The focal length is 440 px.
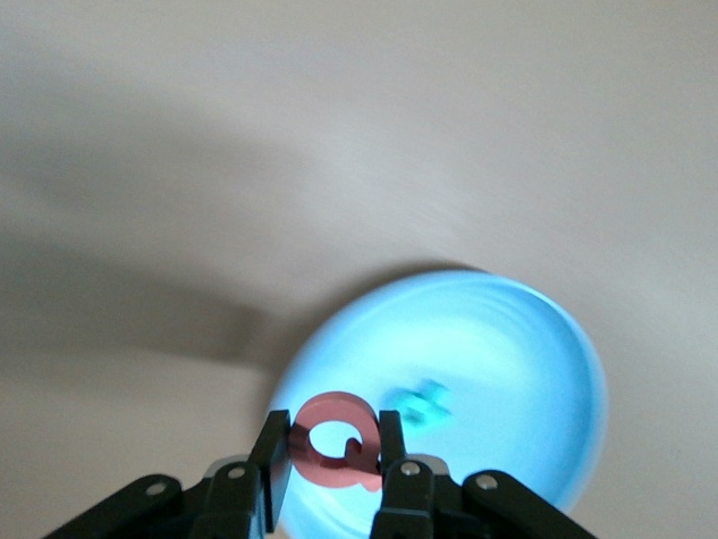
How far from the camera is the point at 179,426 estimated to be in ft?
0.77

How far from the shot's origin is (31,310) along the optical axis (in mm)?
209

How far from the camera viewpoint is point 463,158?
0.780 ft

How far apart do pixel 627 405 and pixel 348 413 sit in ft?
0.81

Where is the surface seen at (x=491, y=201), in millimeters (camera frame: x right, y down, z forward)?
(75, -38, 247)

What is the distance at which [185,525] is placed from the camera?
10.4 centimetres

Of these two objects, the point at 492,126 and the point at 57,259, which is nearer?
the point at 57,259

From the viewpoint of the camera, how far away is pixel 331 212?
9.01 inches

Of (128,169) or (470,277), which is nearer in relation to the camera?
(128,169)

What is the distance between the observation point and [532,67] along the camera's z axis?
0.773 feet

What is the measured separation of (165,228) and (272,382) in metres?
0.10

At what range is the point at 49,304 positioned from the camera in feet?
0.69

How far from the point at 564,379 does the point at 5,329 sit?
0.30 meters

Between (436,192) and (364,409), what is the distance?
0.13 m

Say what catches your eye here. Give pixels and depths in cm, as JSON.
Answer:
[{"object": "round sky-blue plate", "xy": [508, 373], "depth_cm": 26.7}]

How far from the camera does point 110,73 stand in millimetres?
195

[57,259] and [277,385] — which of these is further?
[277,385]

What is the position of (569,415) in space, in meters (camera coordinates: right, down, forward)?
(0.131, 0.091, 0.270)
